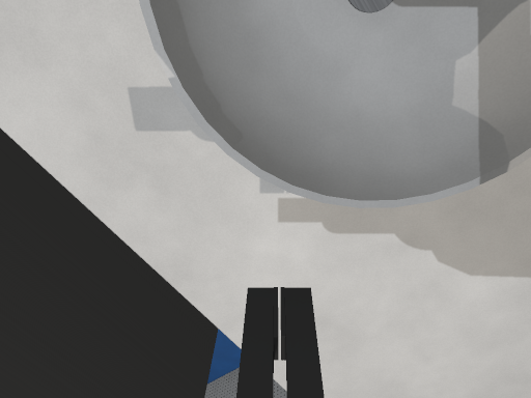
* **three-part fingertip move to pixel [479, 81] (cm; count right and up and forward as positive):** 7, 7, 5
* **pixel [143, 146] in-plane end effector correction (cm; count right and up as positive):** -6, 3
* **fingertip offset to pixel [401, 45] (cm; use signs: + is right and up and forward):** 5, 8, 6
